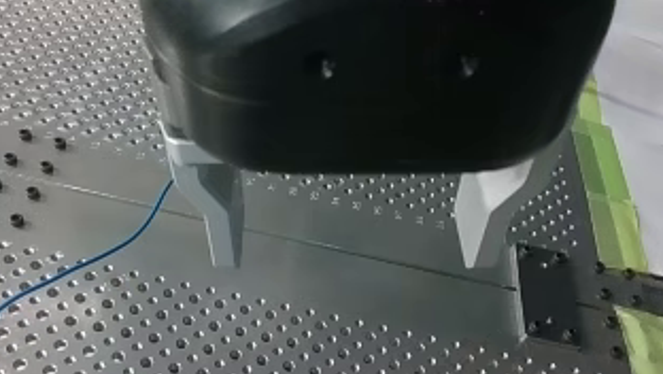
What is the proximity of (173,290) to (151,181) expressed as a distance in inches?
4.42

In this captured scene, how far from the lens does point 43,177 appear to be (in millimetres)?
529

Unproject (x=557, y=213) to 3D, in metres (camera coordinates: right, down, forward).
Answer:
(0.222, 0.027, 0.646)

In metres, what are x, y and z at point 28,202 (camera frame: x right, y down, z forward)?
(-0.242, 0.013, 0.509)

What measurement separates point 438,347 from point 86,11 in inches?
19.67

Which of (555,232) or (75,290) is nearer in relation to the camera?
(75,290)

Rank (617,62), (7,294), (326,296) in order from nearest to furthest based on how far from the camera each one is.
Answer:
(7,294), (326,296), (617,62)

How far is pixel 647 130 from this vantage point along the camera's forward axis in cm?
78.5

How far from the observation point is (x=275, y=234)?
0.546 meters

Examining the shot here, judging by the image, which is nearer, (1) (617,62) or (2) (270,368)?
(2) (270,368)

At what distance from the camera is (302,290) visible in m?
0.514

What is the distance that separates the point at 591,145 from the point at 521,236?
18.6cm

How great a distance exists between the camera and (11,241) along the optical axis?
482mm

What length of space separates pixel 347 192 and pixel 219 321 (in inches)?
7.30

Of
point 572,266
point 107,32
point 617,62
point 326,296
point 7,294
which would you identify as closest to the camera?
point 7,294

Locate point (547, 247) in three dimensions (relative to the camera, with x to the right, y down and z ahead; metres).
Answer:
(0.200, 0.057, 0.610)

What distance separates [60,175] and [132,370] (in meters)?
0.191

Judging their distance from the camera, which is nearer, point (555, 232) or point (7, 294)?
point (7, 294)

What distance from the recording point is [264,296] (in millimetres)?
502

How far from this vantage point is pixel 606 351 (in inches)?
21.36

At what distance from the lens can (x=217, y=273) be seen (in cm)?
50.6

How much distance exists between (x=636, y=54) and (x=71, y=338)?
80.8 centimetres

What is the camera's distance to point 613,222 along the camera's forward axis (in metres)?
0.656
